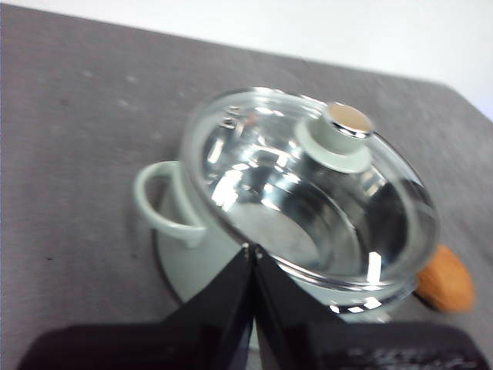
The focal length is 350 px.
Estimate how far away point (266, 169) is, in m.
0.41
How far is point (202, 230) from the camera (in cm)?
25.0
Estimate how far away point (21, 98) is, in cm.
45.5
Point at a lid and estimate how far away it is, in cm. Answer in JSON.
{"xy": [280, 184], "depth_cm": 42.4}
